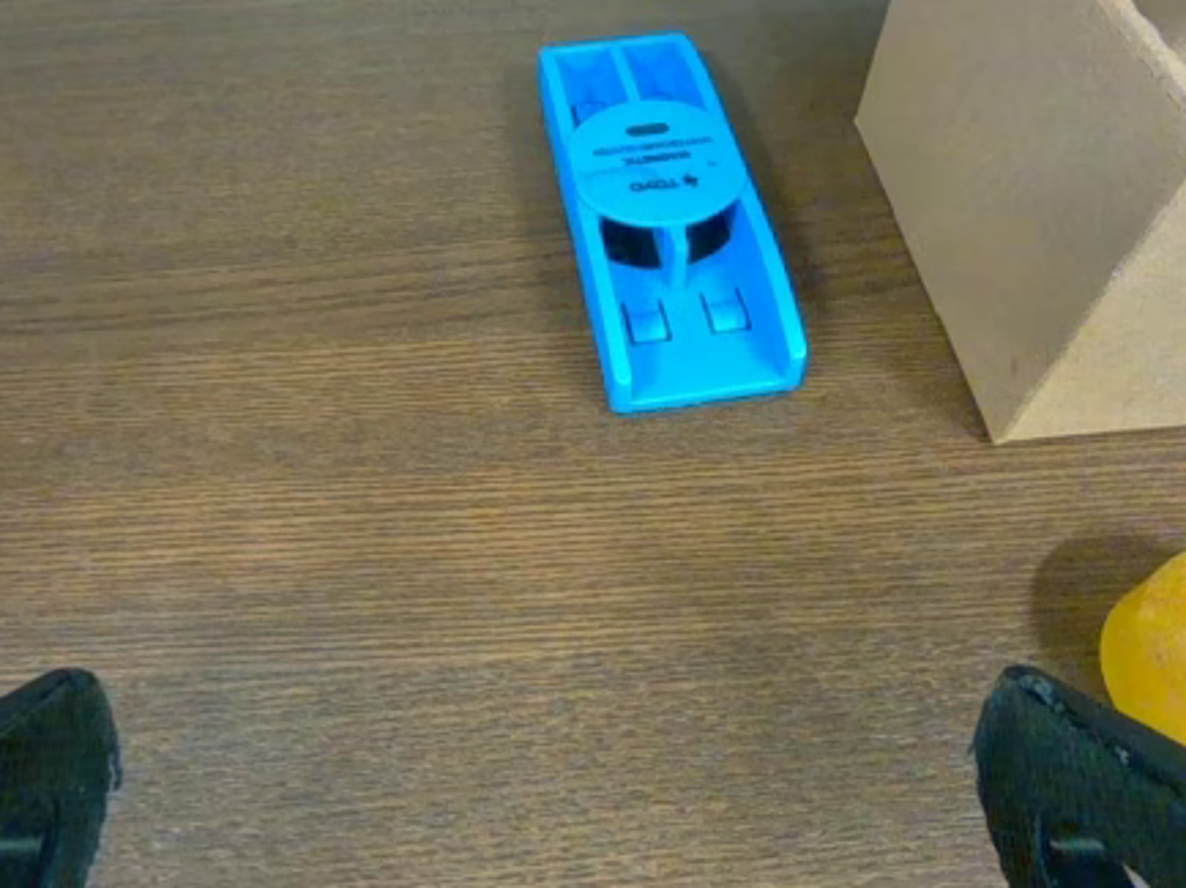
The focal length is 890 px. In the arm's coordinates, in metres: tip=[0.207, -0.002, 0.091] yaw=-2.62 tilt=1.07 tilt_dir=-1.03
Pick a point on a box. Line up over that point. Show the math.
Box: pixel (1146, 121)
Spot straight below the gripper: (571, 856)
Offset right in the image ~ 0.111 m
Offset up in the image ~ 0.111 m
Image right, in the arm's axes = (cos(yaw), sin(yaw)) = (cos(-2.62), sin(-2.62)) = (-0.867, -0.498)
Image up, in the arm's axes = (-sin(yaw), cos(yaw)) = (0.498, -0.867)
Move = offset right * image right + offset up * image up = 0.111 * (-0.867, -0.498) + 0.111 * (0.498, -0.867) = (-0.041, -0.152) m
Target = tip + move = (0.207, -0.002) + (-0.041, -0.152) = (0.166, -0.154) m
Length of the move = sqrt((-0.041)**2 + (-0.152)**2) = 0.157 m
Already lined up (within 0.02 m)? 0.157 >= 0.02, so no
